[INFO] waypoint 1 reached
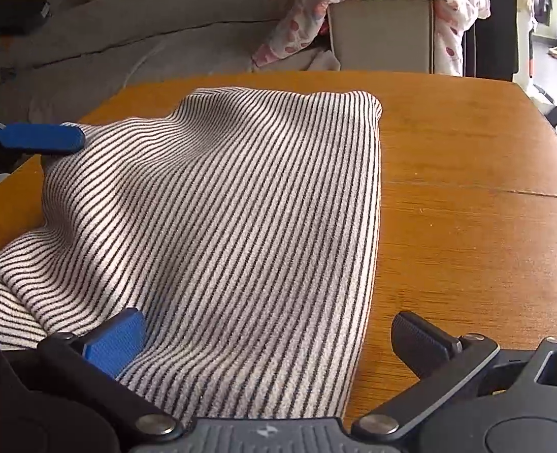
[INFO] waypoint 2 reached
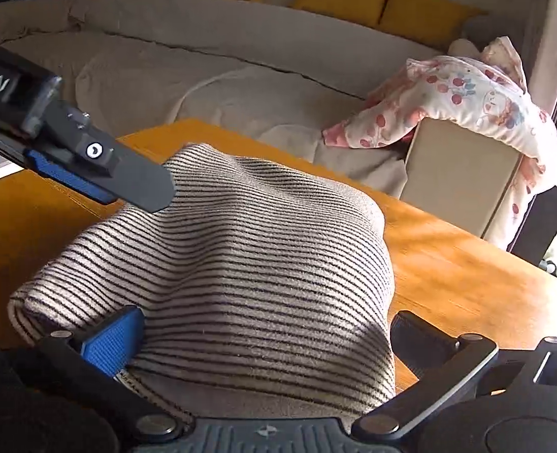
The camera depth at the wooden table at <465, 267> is 34.4 centimetres.
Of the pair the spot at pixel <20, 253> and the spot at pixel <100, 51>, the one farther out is the spot at pixel <100, 51>.
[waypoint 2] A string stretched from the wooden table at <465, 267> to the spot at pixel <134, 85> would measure 107.0 centimetres.
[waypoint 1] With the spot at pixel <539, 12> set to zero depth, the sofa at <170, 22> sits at -111.8 centimetres.
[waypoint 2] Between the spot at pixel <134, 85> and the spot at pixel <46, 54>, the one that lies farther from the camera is the spot at pixel <46, 54>.
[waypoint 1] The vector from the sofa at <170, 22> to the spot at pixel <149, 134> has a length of 157.1 centimetres.
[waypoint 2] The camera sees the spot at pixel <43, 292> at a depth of 12.0 centimetres.
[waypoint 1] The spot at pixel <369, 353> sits 16.0 centimetres from the camera.
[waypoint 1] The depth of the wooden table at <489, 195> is 23.3 centimetres.
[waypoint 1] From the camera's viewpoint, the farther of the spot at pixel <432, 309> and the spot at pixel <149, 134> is the spot at pixel <149, 134>.
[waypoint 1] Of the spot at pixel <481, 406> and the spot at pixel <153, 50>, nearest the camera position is the spot at pixel <481, 406>.
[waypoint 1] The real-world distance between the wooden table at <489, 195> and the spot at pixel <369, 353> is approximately 15.0 centimetres.
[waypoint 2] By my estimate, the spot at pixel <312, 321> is 11.9 centimetres from the camera.
